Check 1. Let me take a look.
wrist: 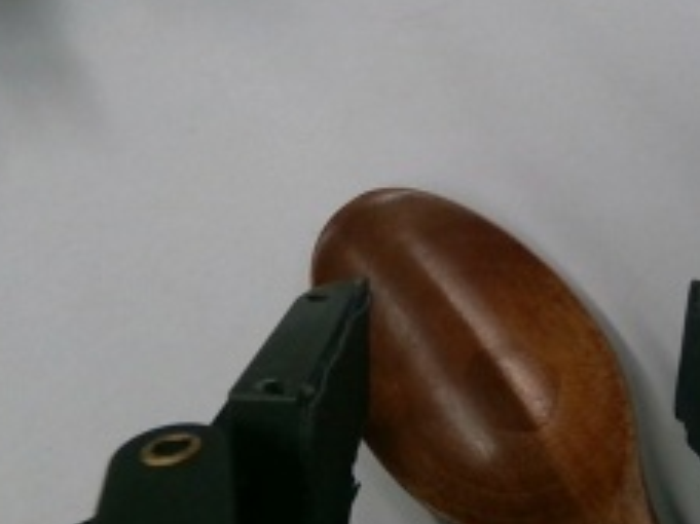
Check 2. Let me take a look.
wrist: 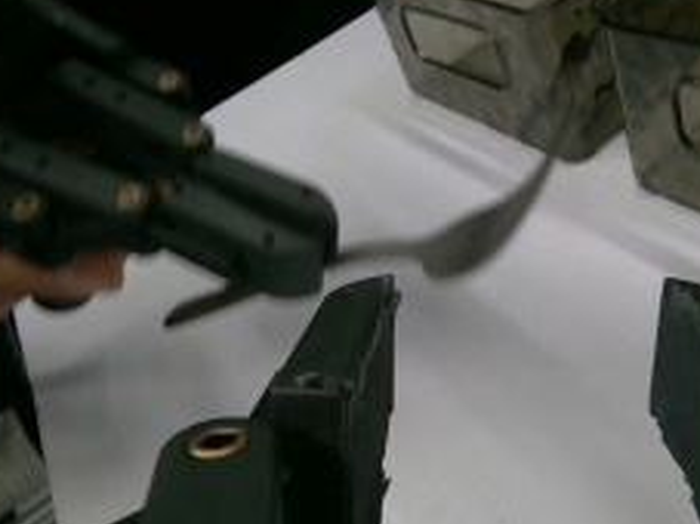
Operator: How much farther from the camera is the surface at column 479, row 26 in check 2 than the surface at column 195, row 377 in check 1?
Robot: 15.3 centimeters
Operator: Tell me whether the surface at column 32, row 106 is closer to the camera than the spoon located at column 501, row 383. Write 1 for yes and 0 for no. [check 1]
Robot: 0
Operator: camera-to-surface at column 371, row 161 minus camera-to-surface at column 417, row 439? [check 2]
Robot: 14.7 centimeters
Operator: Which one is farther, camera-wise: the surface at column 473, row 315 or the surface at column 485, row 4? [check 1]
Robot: The surface at column 485, row 4
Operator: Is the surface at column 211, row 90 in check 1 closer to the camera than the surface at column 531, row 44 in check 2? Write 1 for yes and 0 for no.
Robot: 1
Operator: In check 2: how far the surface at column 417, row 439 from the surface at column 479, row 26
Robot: 17.8 centimeters
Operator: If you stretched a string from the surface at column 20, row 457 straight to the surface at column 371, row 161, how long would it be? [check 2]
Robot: 114.1 centimeters
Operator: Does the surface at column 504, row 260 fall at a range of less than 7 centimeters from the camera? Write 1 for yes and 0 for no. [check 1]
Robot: 0
